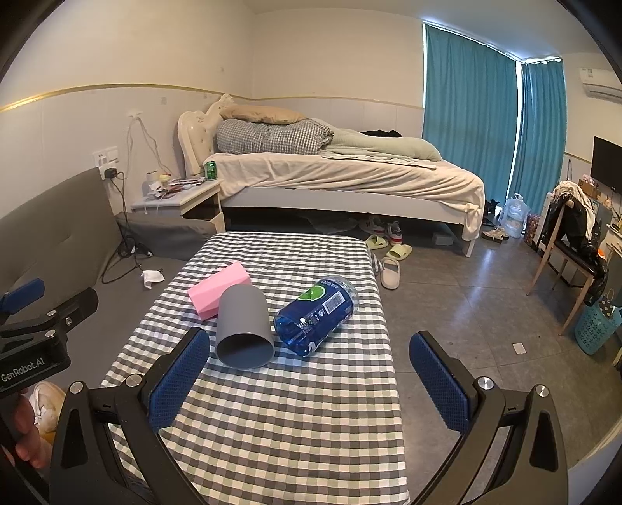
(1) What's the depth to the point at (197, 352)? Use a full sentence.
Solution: Along the camera's viewing axis, the point at (197, 352) is 0.09m out.
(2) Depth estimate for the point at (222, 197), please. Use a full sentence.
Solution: The camera sees the point at (222, 197) at a depth of 1.51m.
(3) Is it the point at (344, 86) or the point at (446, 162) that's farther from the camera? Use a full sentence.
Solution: Seen from the camera, of the point at (344, 86) and the point at (446, 162) the further one is the point at (344, 86).
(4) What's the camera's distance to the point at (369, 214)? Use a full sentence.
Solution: The point at (369, 214) has a depth from the camera of 1.82m.
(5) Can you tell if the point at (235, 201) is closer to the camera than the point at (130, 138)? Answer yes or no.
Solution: No.
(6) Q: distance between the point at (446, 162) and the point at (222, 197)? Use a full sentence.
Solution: A string stretched from the point at (446, 162) to the point at (222, 197) would measure 1.85m.
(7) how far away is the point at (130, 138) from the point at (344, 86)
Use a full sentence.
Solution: Between the point at (344, 86) and the point at (130, 138), the distance is 2.40m.
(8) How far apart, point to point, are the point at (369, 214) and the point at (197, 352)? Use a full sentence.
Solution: The distance separating the point at (369, 214) and the point at (197, 352) is roughly 1.84m.
